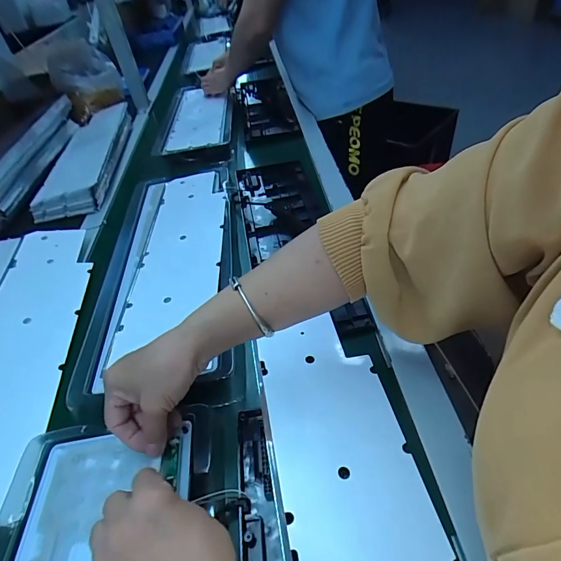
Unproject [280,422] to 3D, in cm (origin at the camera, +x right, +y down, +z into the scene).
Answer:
(0.0, 13.4, 35.8)

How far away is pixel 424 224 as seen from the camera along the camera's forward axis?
0.810ft

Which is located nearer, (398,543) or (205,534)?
(205,534)

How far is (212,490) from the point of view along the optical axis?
1.011 ft

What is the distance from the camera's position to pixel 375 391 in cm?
37.5

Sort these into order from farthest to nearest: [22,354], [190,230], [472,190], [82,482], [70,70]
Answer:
1. [70,70]
2. [190,230]
3. [22,354]
4. [82,482]
5. [472,190]

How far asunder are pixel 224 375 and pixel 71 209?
20.04 inches

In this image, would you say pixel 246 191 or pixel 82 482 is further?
pixel 246 191

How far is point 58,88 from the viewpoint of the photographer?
3.197ft

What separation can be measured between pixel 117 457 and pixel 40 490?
6.6 centimetres

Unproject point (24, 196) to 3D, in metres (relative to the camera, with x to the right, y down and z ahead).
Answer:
(-0.485, -0.160, 0.718)

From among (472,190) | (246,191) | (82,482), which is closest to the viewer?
(472,190)

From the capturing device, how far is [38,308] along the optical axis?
1.653ft

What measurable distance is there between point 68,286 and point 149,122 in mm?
697

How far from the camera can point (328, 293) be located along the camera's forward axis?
32.9cm

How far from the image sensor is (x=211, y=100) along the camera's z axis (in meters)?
1.021

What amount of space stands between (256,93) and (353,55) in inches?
13.75

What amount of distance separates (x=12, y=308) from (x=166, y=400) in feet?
1.094

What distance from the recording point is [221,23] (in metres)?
1.819

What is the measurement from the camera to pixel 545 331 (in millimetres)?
182

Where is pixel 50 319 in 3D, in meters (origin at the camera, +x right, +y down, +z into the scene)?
(-0.302, 0.052, 0.497)

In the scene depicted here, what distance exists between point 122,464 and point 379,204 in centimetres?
31.2
